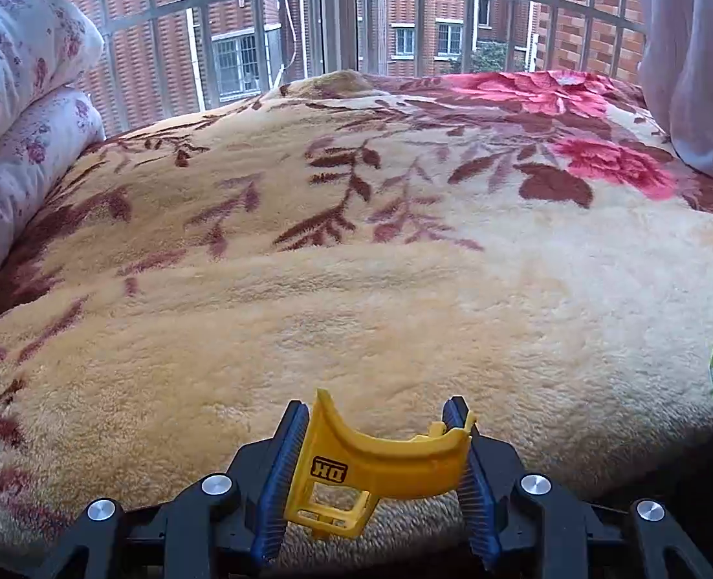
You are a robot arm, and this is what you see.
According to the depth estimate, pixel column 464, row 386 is 16.6 cm from the camera.
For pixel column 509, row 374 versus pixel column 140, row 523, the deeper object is pixel column 509, row 374.
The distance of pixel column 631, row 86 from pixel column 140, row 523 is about 107.4 cm.
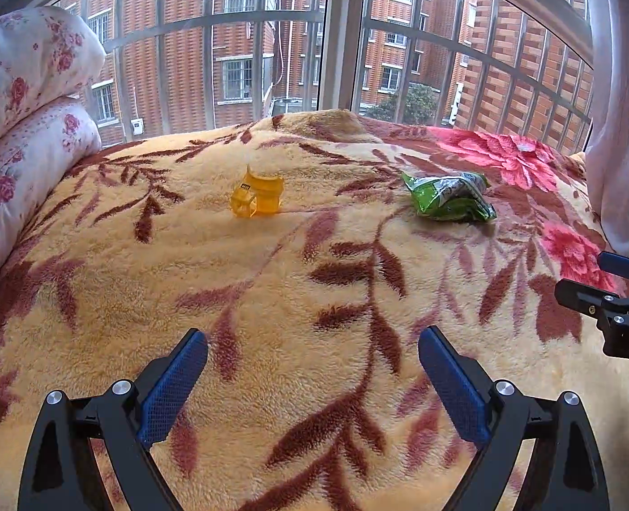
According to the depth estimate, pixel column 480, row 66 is 47.5 cm from the camera.
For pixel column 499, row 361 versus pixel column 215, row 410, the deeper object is pixel column 499, row 361.
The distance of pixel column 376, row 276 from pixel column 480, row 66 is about 67.1 cm.
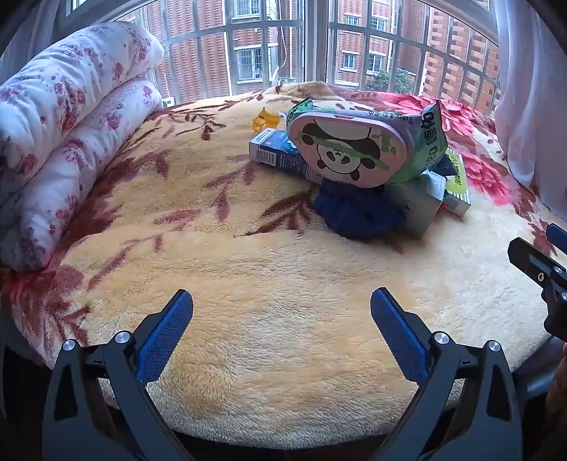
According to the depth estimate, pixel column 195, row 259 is 18.2 cm from the camera.
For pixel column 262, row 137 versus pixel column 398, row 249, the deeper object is pixel column 262, row 137.
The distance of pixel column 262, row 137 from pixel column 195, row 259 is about 18.3 cm.
